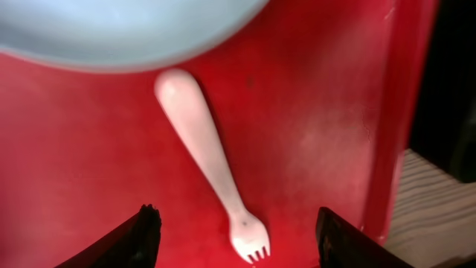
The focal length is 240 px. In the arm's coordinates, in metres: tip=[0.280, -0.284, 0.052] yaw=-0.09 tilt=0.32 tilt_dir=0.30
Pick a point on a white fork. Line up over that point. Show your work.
White fork: pixel (204, 149)
Where the gripper would land: (210, 162)
Gap right in the image ≈ -0.004 m
Gap up in the image ≈ 0.010 m
Image right, in the arm's axes = (cos(yaw), sin(yaw)) = (cos(-0.09), sin(-0.09)) = (0.996, -0.090)
Image up, in the arm's axes = (-sin(yaw), cos(yaw)) = (0.090, 0.996)
Move = gap right × image right + gap up × image up = -0.004 × (0.996, -0.090) + 0.010 × (0.090, 0.996) = (-0.003, 0.010) m
Target = tip + move = (0.280, -0.284) + (-0.003, 0.010) = (0.277, -0.274) m
Distance to move = √((-0.003)² + 0.010²) = 0.010 m
Lined up already (within 0.02 m)? 0.010 < 0.02, so yes
